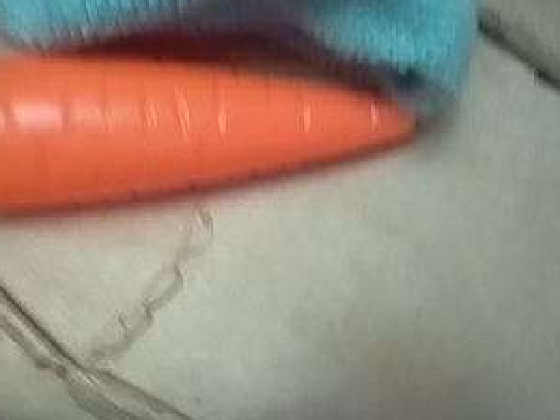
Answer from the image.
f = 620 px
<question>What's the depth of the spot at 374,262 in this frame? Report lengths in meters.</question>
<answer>0.129 m</answer>
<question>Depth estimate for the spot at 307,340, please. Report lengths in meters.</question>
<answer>0.125 m</answer>
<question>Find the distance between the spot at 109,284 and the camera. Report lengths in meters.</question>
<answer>0.124 m</answer>
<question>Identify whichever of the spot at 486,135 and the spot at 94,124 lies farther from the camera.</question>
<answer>The spot at 486,135</answer>
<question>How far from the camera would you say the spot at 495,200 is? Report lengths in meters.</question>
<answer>0.132 m</answer>
